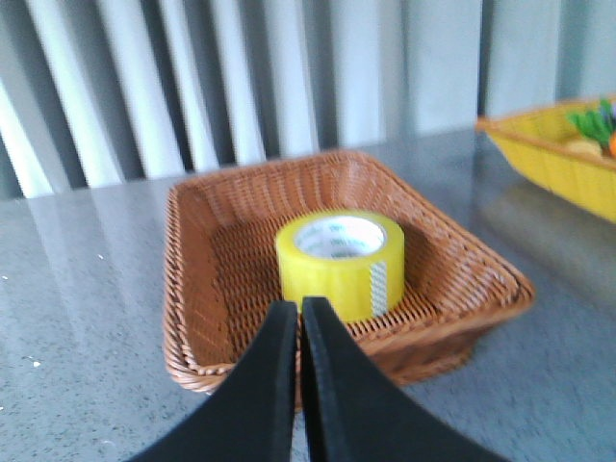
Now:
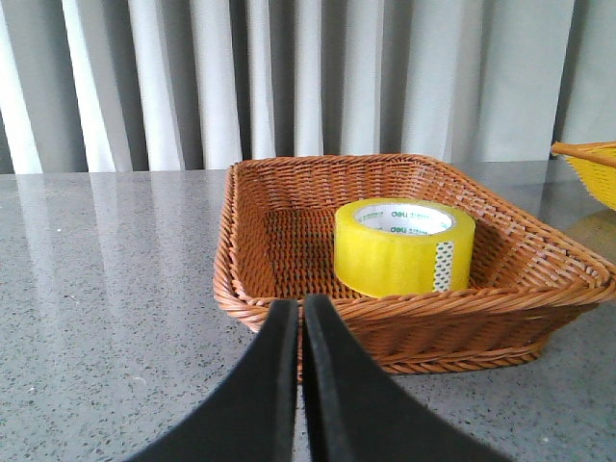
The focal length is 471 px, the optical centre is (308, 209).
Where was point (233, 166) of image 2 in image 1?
[172, 190]
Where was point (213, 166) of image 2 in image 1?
[153, 175]
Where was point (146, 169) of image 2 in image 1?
[85, 186]
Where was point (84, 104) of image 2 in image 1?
[5, 128]
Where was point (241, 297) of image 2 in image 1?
[191, 367]
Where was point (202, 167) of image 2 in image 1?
[142, 174]
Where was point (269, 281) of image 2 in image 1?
[221, 318]
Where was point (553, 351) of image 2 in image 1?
[481, 350]
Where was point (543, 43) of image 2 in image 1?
[461, 14]
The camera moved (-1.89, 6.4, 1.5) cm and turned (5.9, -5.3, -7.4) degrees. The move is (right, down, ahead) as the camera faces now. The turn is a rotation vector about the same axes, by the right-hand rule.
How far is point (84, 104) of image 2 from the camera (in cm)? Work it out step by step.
In image 1: (5, 128)
Lens distortion: small
With the camera's turn undone = (5, 128) rotated by (-5.9, 5.3, 7.4) degrees = (76, 147)
Disparity in y = 147 - 104 = 43 px
Pixels from centre = 147 - 209 = -62 px
Depth = (focal length * move down - pixels from centre * move ahead) / disparity = (471 * 6.4 - (-62) * 1.5) / 43 = (3014.4 - (-93)) / 43 = 3107.4 / 43 = 72.3 cm
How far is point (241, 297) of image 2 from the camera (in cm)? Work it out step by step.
In image 1: (191, 367)
Lens distortion: small
With the camera's turn undone = (191, 367) rotated by (-5.9, 5.3, 7.4) degrees = (210, 405)
Disparity in y = 405 - 297 = 108 px
Pixels from centre = 405 - 209 = 196 px
Depth = (focal length * move down - pixels from centre * move ahead) / disparity = (471 * 6.4 - 196 * 1.5) / 108 = (3014.4 - 294) / 108 = 2720.4 / 108 = 25.2 cm
